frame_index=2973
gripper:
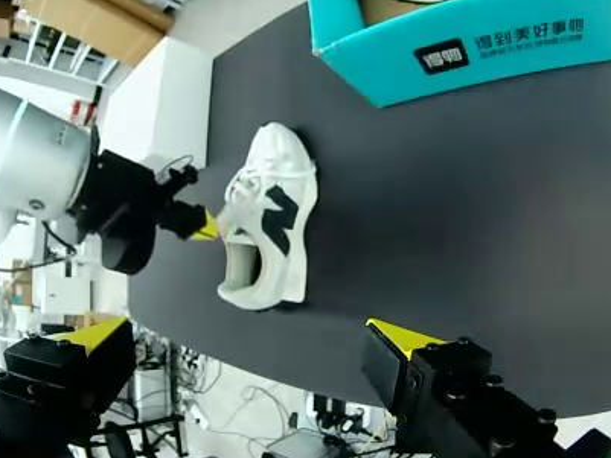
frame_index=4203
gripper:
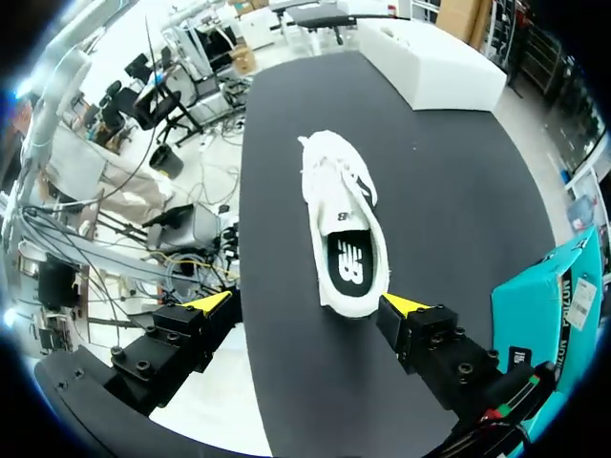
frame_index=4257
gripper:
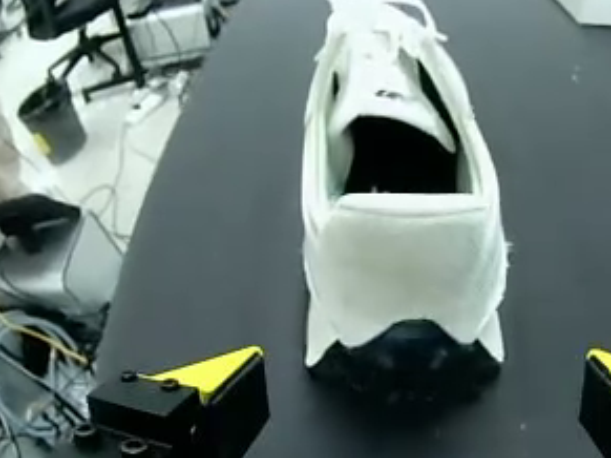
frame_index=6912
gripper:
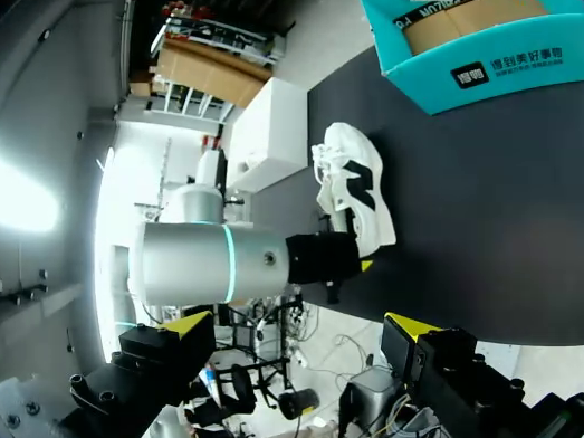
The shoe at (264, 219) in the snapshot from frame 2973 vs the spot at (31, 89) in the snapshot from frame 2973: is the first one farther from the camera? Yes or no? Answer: No
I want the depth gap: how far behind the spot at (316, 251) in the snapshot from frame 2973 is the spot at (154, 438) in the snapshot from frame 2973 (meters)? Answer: The spot at (154, 438) in the snapshot from frame 2973 is farther from the camera than the spot at (316, 251) in the snapshot from frame 2973 by 1.45 m.
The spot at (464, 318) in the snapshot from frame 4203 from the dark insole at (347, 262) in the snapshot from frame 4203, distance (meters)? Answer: From the spot at (464, 318) in the snapshot from frame 4203 to the dark insole at (347, 262) in the snapshot from frame 4203 it is 0.22 m.
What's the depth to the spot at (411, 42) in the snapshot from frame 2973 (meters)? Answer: Along the camera's viewing axis, the spot at (411, 42) in the snapshot from frame 2973 is 0.28 m out.
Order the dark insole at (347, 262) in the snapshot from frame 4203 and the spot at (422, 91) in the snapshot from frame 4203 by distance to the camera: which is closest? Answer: Between the dark insole at (347, 262) in the snapshot from frame 4203 and the spot at (422, 91) in the snapshot from frame 4203, the one that comes first in depth is the dark insole at (347, 262) in the snapshot from frame 4203.
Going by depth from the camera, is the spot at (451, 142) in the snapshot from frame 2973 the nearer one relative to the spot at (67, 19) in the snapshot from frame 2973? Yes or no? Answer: Yes
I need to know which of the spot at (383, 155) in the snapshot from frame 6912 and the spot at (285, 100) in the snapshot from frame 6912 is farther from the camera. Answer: From the camera's viewpoint, the farther of the spot at (383, 155) in the snapshot from frame 6912 and the spot at (285, 100) in the snapshot from frame 6912 is the spot at (285, 100) in the snapshot from frame 6912.
